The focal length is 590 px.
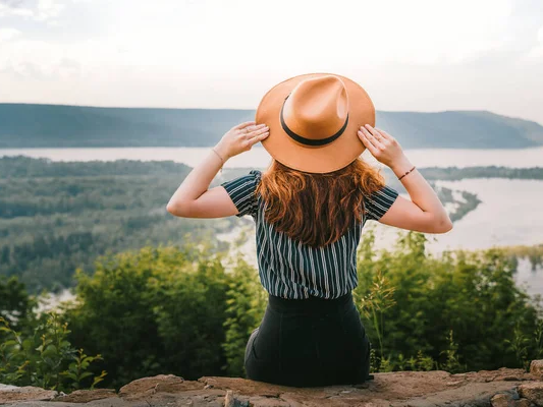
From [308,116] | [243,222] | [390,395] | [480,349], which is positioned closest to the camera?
[308,116]

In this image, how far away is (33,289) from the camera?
579 centimetres

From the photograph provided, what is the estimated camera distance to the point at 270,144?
213 cm

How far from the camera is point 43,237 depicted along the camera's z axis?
613cm

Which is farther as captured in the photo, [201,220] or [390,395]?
[201,220]

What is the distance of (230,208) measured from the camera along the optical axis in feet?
6.91

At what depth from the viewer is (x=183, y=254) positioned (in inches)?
224

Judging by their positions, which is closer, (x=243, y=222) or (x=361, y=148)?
(x=361, y=148)

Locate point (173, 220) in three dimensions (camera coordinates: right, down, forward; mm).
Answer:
(-1057, 181, 6406)

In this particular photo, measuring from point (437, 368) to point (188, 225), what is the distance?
3169 millimetres

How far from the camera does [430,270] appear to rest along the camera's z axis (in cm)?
497

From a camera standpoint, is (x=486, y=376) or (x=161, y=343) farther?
(x=161, y=343)

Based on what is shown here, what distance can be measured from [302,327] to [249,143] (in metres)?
0.71

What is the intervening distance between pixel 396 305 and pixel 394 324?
0.59 ft

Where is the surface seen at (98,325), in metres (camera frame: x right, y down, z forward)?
(-1.48, 1.04, 5.07)

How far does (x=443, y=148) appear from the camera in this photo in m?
6.12

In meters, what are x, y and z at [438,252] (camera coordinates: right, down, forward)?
(1.48, 0.44, 5.29)

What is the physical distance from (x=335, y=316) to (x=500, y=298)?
303 cm

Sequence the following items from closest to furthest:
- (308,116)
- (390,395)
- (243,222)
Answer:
1. (308,116)
2. (390,395)
3. (243,222)

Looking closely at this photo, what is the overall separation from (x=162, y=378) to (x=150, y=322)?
2.60 metres

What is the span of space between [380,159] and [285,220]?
0.40 metres

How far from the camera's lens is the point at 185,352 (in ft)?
16.0

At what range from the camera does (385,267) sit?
14.6ft
